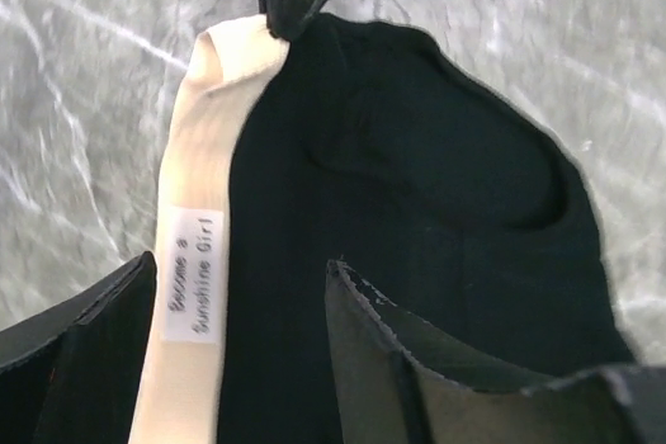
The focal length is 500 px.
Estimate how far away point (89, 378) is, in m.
0.095
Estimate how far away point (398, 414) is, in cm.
7.3
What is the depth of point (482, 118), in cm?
27.6
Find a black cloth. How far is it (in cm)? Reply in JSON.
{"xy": [378, 161], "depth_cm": 26.4}
